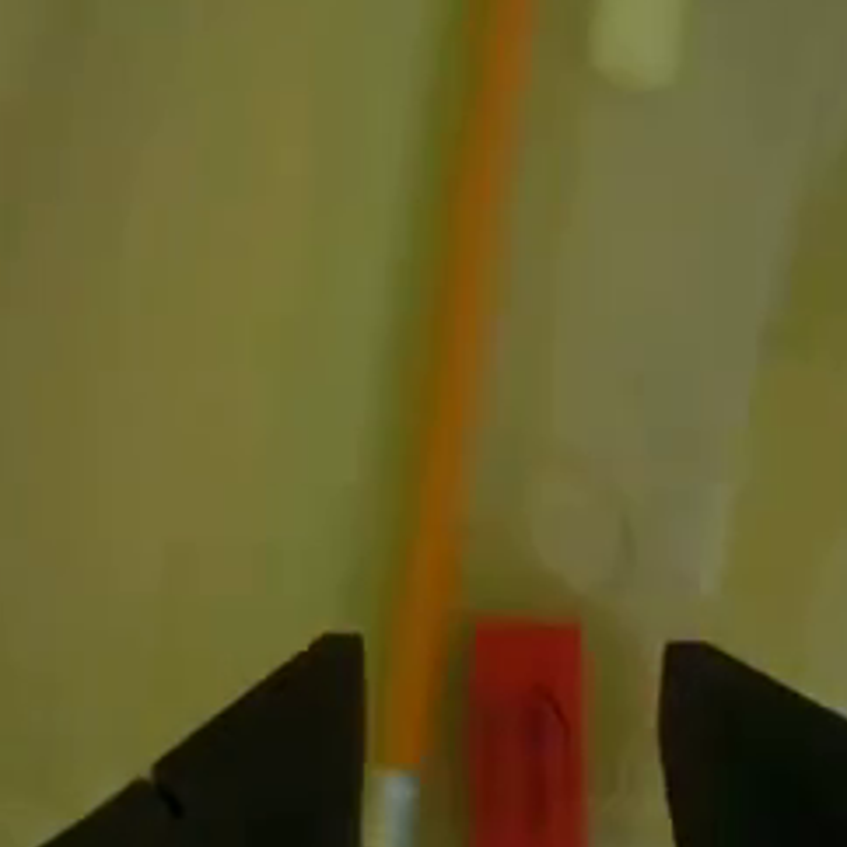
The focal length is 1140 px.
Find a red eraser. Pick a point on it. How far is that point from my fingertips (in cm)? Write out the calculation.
Where the fingertips would meet: at (534, 707), depth ≈ 11.0 cm
Red eraser: at (523, 764), depth ≈ 19.1 cm
Ahead = object depth - fingertip depth = 19.1 - 11.0 = 8.1 cm
Right of the fingertips ≈ 0.6 cm
Down from the fingertips ≈ 2.4 cm
Straight-line distance = √(ahead² + right² + down²) = √(8.1² + 0.6² + 2.4²) = 8.5 cm
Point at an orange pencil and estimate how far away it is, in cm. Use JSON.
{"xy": [446, 393], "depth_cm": 20.3}
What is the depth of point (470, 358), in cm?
20.5
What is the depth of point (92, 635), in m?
0.195
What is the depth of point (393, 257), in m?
0.203
